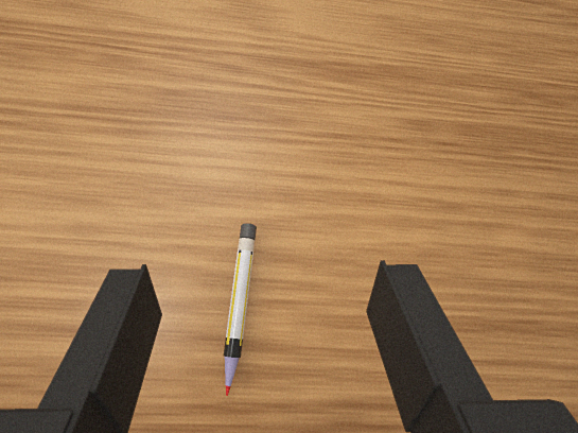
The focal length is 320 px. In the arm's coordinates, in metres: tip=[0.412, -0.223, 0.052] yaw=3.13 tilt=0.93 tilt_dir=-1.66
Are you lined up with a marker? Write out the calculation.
Marker: at (239, 301)
Going straight down, the gripper lands at: (243, 307)
Gap right in the image ≈ -0.003 m
Gap up in the image ≈ 0.004 m
Image right, in the arm's axes = (cos(yaw), sin(yaw)) = (cos(3.13), sin(3.13)) = (-1.000, 0.012)
Image up, in the arm's axes = (-sin(yaw), cos(yaw)) = (-0.012, -1.000)
Move = gap right × image right + gap up × image up = -0.003 × (-1.000, 0.012) + 0.004 × (-0.012, -1.000) = (0.003, -0.004) m
New position = tip + move = (0.412, -0.223) + (0.003, -0.004) = (0.415, -0.227) m
Distance to move = √(0.003² + (-0.004)²) = 0.005 m
Lined up (within 0.02 m)? 0.005 < 0.02, so yes
